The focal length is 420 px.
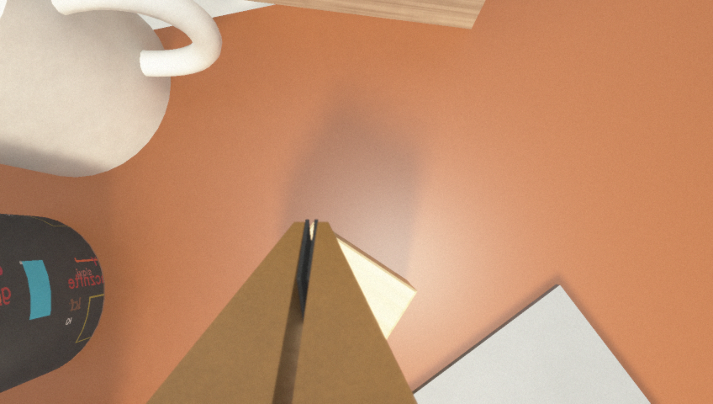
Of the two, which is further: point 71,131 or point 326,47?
point 326,47

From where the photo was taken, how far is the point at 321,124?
184 millimetres

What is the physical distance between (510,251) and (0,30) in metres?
0.180

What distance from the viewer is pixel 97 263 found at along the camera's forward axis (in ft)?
0.576

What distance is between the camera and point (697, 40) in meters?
0.183

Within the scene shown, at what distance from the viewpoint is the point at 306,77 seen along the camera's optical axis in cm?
18.6

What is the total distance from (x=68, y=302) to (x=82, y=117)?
0.067 m

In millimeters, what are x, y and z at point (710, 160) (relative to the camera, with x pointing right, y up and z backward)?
(149, 18, -179)

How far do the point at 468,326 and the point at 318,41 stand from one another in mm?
138

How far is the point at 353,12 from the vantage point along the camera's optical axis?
0.186m

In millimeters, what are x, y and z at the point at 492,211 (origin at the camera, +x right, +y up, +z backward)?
(57, -4, -179)

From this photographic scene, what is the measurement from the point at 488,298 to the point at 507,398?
3.9 cm

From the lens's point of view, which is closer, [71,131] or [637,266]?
[71,131]

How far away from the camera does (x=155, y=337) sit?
178 millimetres

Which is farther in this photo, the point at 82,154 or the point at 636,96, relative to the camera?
the point at 636,96

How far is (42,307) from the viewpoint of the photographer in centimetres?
14.2

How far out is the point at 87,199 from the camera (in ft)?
0.604
